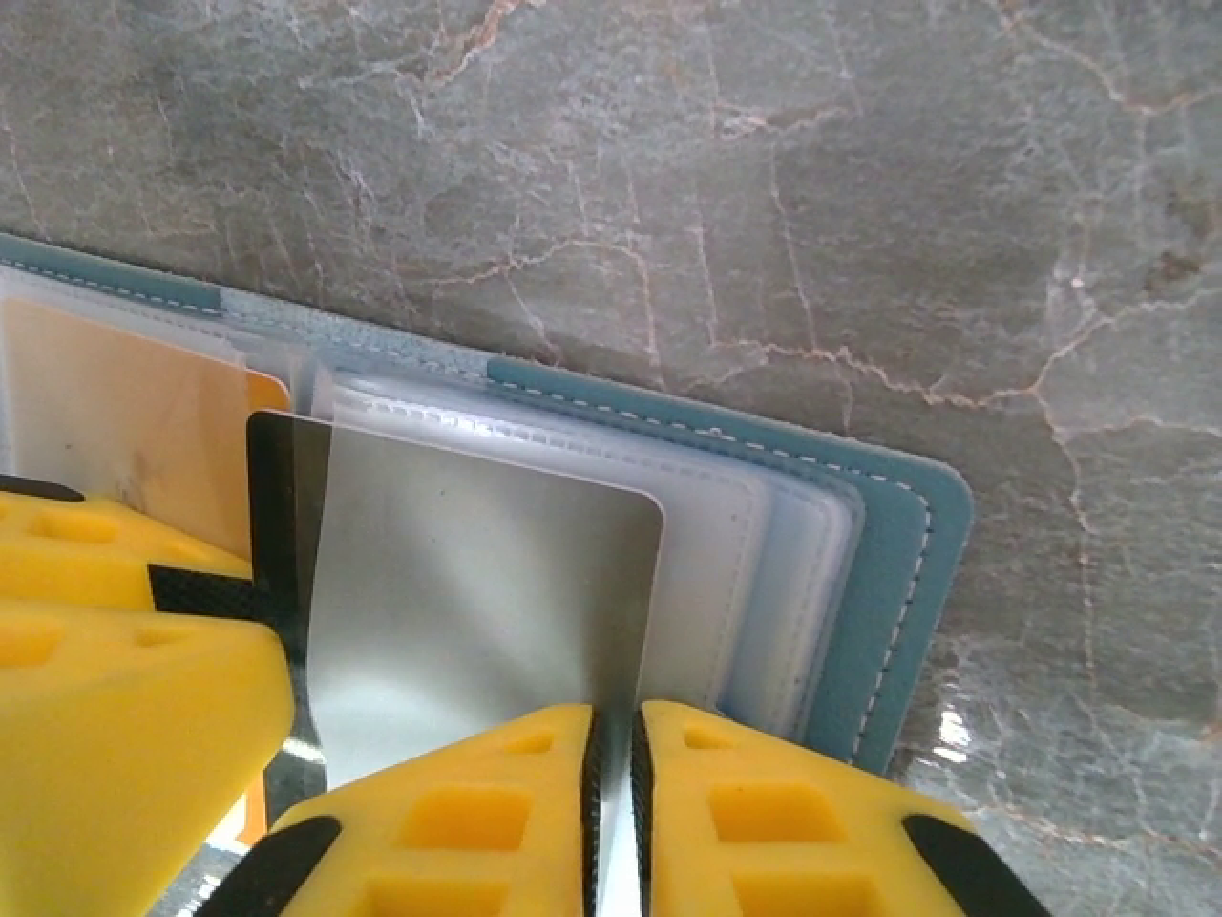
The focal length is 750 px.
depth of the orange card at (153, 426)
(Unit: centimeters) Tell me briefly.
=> About 10.9 cm.
